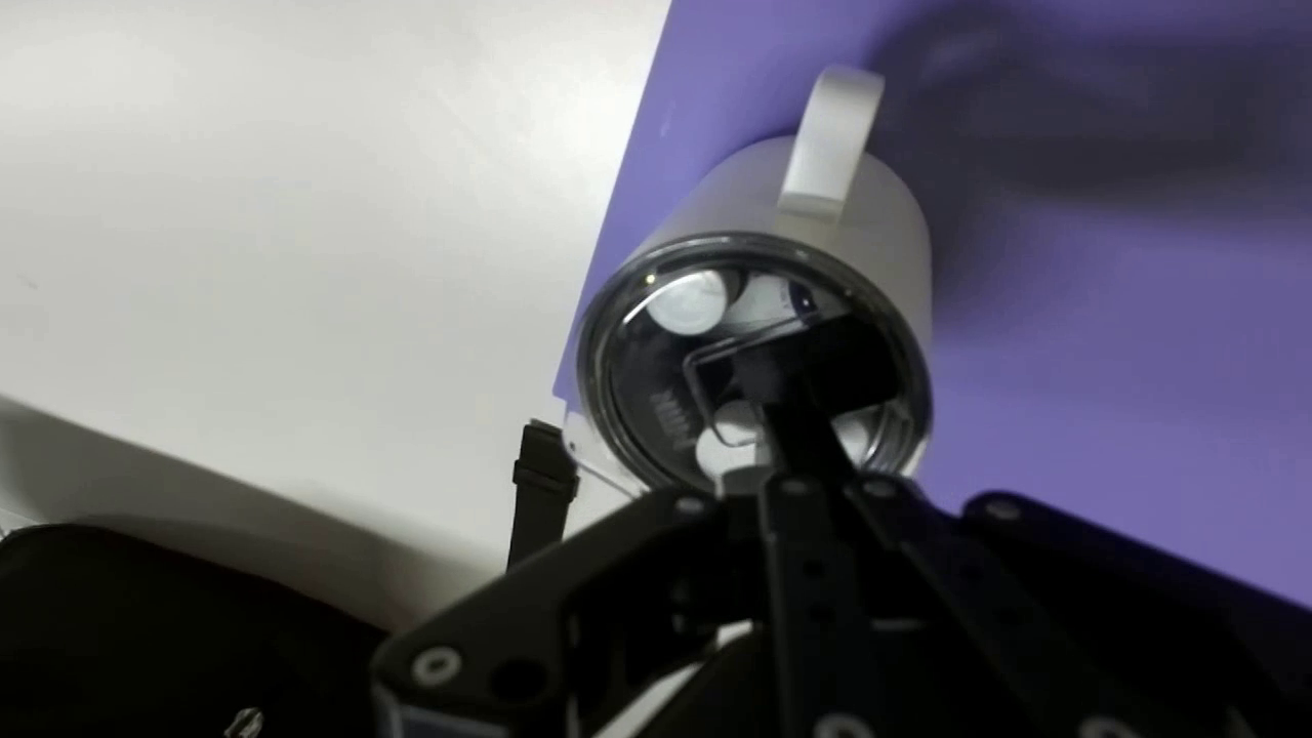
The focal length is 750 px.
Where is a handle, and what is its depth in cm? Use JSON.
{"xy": [845, 93], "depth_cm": 16.3}
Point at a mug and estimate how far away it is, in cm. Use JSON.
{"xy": [790, 244], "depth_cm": 16.0}
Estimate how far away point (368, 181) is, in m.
0.302
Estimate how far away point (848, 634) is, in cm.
8.6
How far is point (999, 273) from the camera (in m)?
0.246
